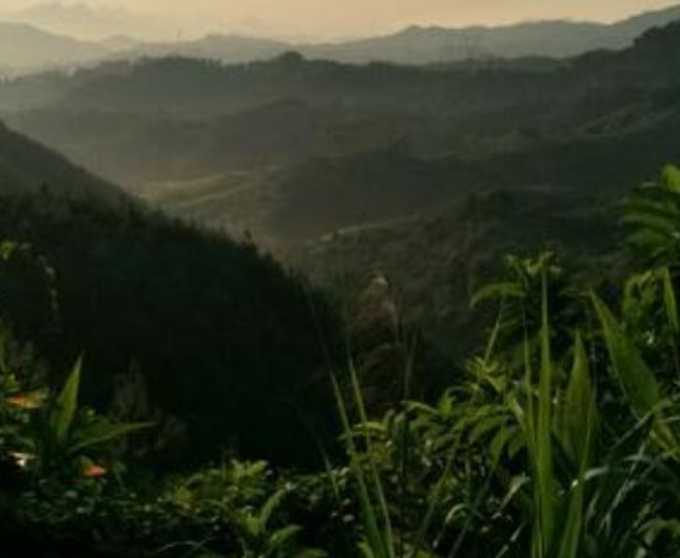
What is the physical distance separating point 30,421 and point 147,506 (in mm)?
456

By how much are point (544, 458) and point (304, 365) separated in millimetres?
24879

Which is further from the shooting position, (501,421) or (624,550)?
(501,421)

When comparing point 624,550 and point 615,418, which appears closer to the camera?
point 624,550

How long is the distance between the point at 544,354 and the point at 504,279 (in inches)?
121

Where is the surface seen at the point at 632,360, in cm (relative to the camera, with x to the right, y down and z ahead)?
(62, 17, 263)

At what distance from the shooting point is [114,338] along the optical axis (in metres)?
24.3

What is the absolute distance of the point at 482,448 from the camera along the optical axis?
12.0 ft

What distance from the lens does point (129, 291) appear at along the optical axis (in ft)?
88.5

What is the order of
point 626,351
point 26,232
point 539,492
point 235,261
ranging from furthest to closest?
1. point 235,261
2. point 26,232
3. point 626,351
4. point 539,492

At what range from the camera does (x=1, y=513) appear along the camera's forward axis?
318 centimetres

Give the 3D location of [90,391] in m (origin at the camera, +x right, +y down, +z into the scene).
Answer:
(-3.83, 1.72, 18.93)

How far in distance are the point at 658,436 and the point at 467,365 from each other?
4.04ft

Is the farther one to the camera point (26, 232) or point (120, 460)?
point (26, 232)

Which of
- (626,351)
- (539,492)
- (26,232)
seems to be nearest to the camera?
(539,492)

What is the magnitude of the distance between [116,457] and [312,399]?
1773 centimetres

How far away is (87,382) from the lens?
19.9 meters

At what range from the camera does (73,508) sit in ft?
10.7

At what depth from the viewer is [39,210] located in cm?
2960

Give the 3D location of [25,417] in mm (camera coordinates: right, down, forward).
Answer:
(-926, 407, 3632)

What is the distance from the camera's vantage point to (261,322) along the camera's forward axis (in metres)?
28.4

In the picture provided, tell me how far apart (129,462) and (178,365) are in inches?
771

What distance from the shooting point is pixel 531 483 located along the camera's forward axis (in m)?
2.42
